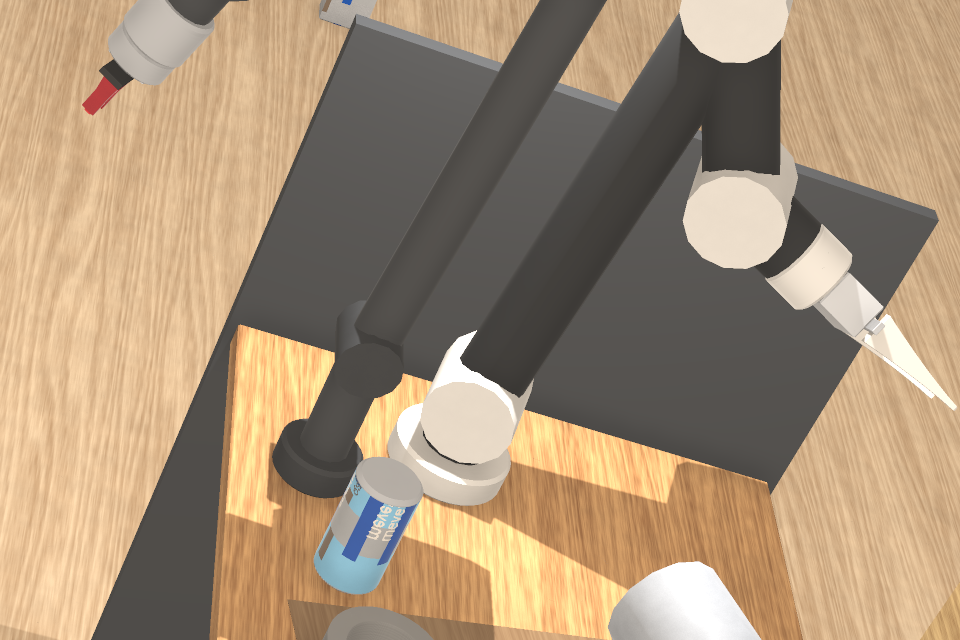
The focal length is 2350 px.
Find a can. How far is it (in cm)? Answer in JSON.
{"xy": [368, 525], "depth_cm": 214.2}
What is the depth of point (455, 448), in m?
2.333
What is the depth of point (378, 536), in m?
2.149
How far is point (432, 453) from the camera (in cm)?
235.8
